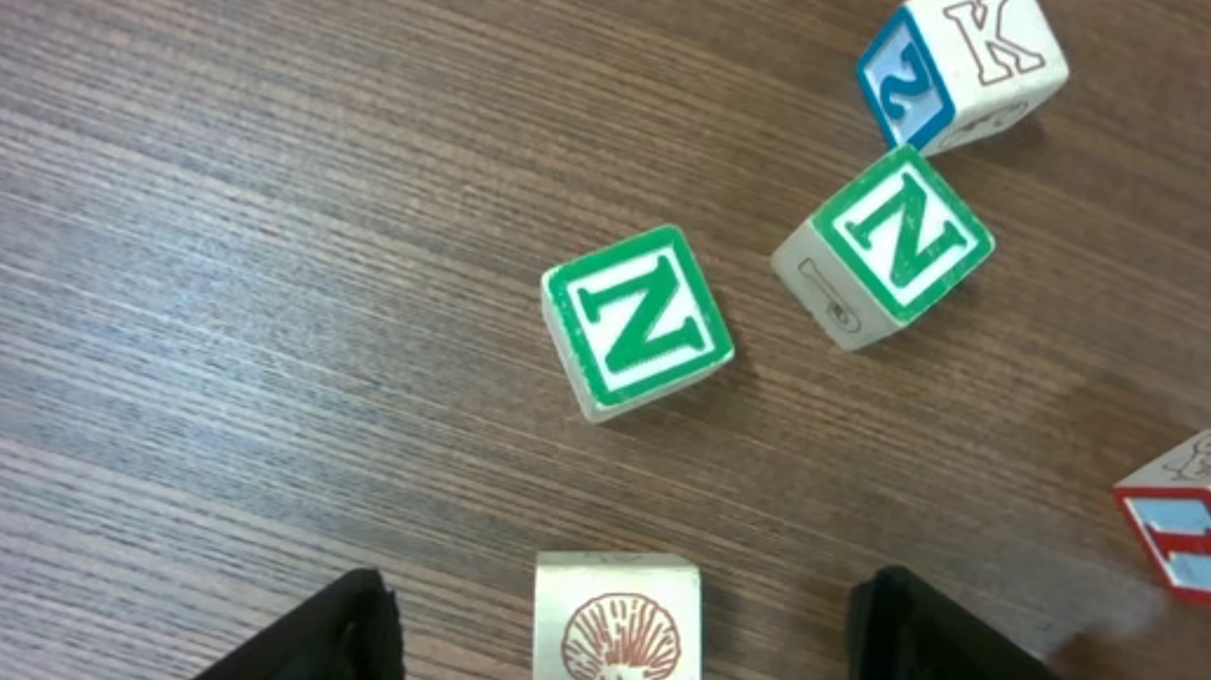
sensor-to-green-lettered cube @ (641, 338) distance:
146 mm
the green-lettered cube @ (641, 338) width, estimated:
31 mm
